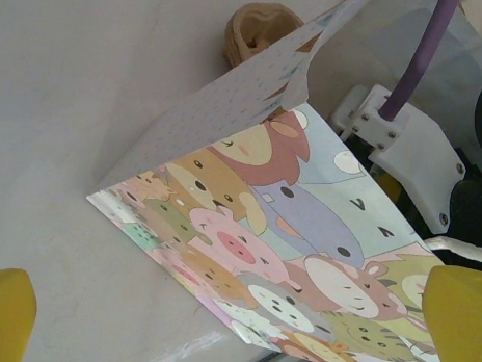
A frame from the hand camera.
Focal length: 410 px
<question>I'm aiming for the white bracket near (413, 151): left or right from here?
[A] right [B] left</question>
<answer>A</answer>
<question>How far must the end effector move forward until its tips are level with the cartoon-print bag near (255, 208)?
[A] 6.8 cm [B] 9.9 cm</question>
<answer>B</answer>
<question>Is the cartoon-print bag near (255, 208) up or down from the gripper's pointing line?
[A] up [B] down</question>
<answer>B</answer>
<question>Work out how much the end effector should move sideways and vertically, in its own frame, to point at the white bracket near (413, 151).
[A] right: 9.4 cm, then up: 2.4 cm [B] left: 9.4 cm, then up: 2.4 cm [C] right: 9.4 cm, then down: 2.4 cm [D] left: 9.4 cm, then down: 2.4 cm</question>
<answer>C</answer>
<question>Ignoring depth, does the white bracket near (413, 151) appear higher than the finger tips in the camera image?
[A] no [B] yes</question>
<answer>B</answer>
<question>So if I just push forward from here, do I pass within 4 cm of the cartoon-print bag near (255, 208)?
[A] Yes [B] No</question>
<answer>B</answer>
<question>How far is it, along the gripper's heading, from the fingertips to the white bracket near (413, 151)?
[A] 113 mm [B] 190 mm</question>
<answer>A</answer>
